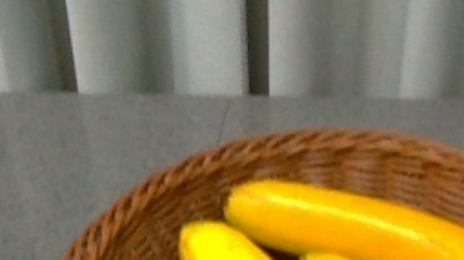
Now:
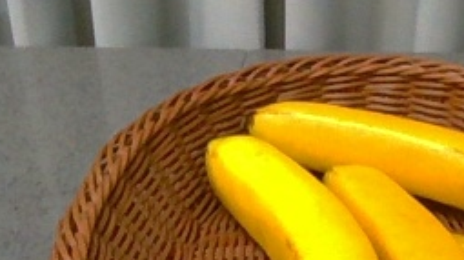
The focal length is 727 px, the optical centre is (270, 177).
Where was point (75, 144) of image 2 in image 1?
[52, 211]
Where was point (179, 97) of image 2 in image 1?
[151, 181]
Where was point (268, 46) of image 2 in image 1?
[252, 91]
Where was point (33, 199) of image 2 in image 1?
out of view
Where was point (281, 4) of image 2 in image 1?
[264, 49]
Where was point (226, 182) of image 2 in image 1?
out of view
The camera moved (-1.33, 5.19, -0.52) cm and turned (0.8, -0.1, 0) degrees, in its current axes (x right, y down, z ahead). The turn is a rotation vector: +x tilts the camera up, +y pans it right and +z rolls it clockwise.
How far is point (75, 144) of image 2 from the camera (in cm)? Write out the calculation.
Match in image 1: (52, 211)
Lens distortion: small
Corrected for the turn = (52, 211) rotated by (-0.8, 0.1, 0) degrees = (53, 221)
Disparity in y = 221 - 144 = 77 px
Pixels from centre = 221 - 177 = 44 px
Depth = (focal length * move down - pixels from centre * move ahead) / disparity = (727 * 5.19 - 44 * (-0.52)) / 77 = (3773.13 - (-22.88)) / 77 = 3796.01 / 77 = 49.3 cm
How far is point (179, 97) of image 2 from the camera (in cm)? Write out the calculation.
Match in image 1: (151, 181)
Lens distortion: small
Corrected for the turn = (151, 181) rotated by (-0.8, 0.1, 0) degrees = (152, 191)
Disparity in y = 191 - 97 = 94 px
Pixels from centre = 191 - 177 = 14 px
Depth = (focal length * move down - pixels from centre * move ahead) / disparity = (727 * 5.19 - 14 * (-0.52)) / 94 = (3773.13 - (-7.28)) / 94 = 3780.41 / 94 = 40.2 cm
